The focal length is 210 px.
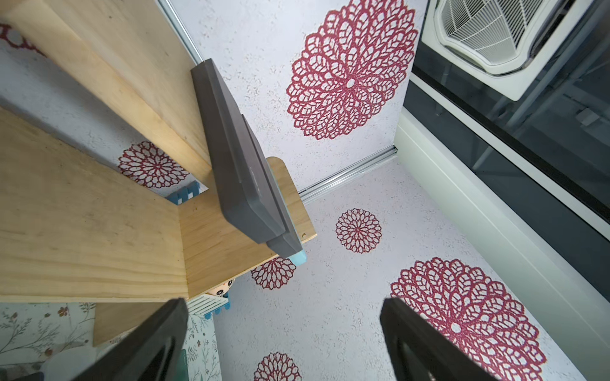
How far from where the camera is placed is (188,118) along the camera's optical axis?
155 millimetres

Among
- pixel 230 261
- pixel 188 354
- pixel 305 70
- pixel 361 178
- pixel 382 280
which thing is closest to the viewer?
pixel 230 261

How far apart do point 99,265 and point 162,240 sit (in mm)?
121

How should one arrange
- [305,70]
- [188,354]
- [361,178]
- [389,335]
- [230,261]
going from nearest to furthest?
[389,335] < [230,261] < [305,70] < [188,354] < [361,178]

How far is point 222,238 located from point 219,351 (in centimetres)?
61.0

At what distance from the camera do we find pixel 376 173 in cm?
91.9

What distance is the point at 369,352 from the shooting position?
2.211 ft

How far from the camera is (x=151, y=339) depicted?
0.231ft

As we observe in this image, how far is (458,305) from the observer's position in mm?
663

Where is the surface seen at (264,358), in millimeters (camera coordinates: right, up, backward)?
(-90, -555, -743)

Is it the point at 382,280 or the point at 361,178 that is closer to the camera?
the point at 382,280

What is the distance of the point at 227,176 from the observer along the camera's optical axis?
5.79 inches

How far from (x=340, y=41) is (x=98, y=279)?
1.930 feet

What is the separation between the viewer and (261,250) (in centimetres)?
39.2

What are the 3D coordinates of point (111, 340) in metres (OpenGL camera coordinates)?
(-0.368, -0.294, -0.438)

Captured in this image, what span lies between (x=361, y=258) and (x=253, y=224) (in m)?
0.740

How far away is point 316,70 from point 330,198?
52.1 centimetres

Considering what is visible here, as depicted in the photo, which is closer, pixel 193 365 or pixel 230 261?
pixel 230 261

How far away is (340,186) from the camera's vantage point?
919 millimetres

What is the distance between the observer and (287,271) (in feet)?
2.771

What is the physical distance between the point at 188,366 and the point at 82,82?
0.750 metres

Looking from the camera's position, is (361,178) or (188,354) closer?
(188,354)

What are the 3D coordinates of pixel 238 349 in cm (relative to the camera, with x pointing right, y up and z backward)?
(-18.7, -54.6, -77.5)
